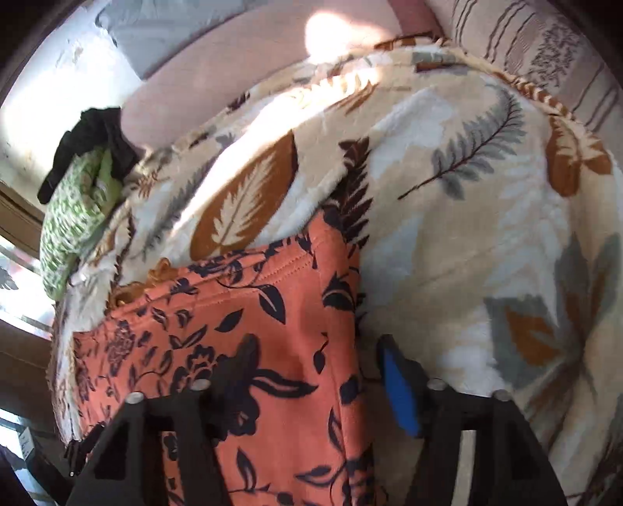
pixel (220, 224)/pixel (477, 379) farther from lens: pixel (220, 224)
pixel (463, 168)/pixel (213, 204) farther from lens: pixel (213, 204)
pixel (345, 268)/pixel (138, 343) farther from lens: pixel (138, 343)
